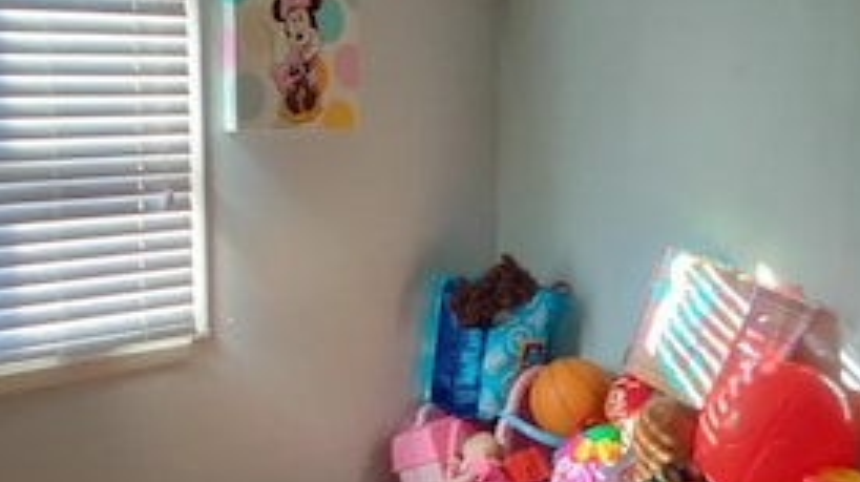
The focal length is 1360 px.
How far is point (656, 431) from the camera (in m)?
3.31
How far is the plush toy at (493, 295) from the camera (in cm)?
374.3
